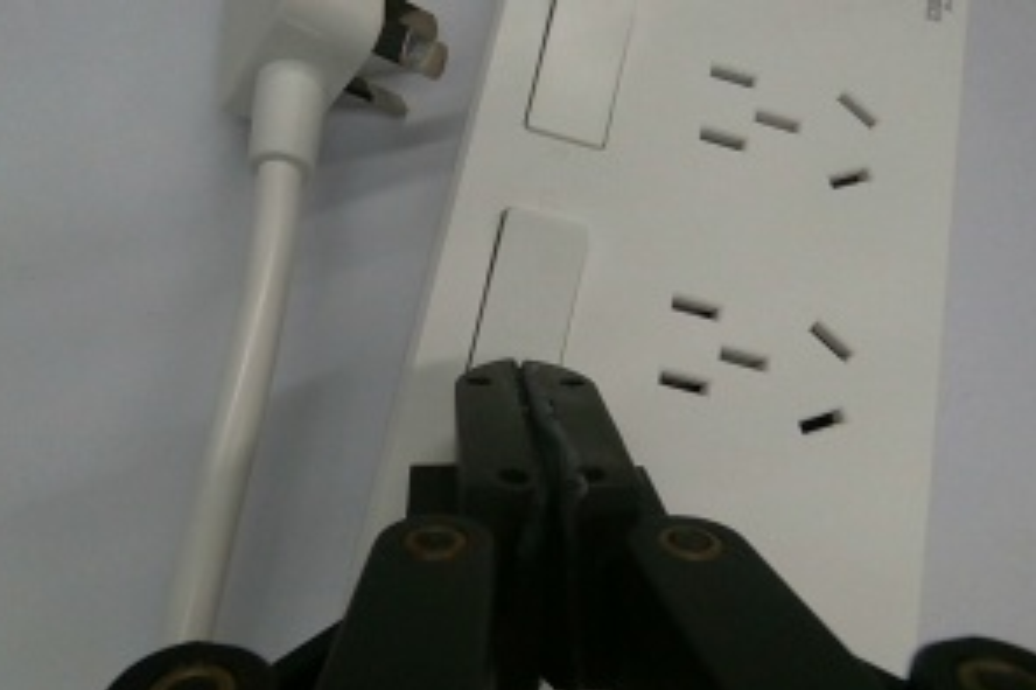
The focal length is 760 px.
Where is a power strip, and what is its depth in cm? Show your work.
Pixel: (694, 250)
Endpoints: (431, 291), (940, 335)
Apparent size = √((940 - 431)² + (335 - 291)²) = 511 px
Physical size ≈ 8.6 cm
Depth = focal length × physical size / apparent size = 760 × 8.6 / 511 = 12.8 cm
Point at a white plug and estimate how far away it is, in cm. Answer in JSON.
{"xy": [302, 43], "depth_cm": 11.8}
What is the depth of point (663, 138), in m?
0.13
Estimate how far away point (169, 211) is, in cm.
14.1
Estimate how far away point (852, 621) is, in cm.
11.5
